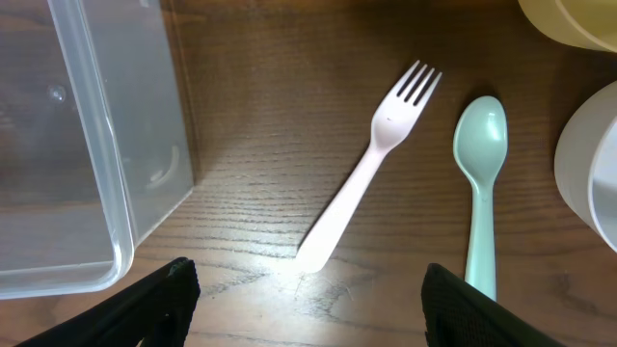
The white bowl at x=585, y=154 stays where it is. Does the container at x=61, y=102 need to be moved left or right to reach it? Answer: right
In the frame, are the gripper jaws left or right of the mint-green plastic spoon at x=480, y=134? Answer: left
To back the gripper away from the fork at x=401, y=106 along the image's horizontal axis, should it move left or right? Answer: left
